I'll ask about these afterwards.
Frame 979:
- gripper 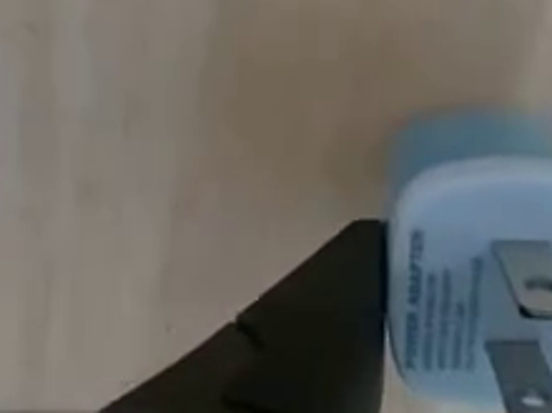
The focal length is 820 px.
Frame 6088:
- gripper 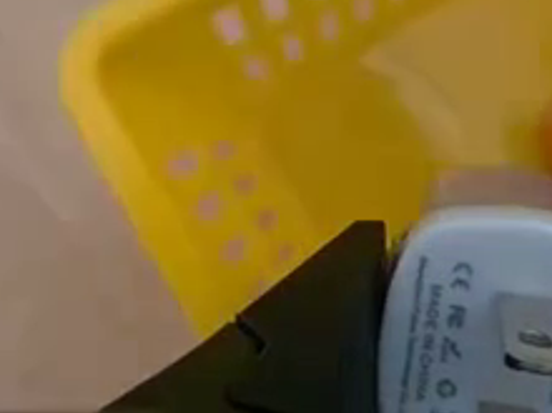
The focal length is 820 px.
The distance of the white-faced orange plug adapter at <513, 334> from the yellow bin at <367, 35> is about 76mm.
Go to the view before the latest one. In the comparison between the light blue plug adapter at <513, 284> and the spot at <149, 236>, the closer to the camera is the light blue plug adapter at <513, 284>.
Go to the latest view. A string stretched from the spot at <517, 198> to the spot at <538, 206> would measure 3mm.
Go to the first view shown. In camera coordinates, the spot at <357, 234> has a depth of 102mm.
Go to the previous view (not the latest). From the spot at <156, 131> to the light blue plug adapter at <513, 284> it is 52mm.
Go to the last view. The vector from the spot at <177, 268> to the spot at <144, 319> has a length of 59mm.
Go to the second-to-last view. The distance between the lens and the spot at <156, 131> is 113mm.
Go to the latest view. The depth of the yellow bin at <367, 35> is 148mm.
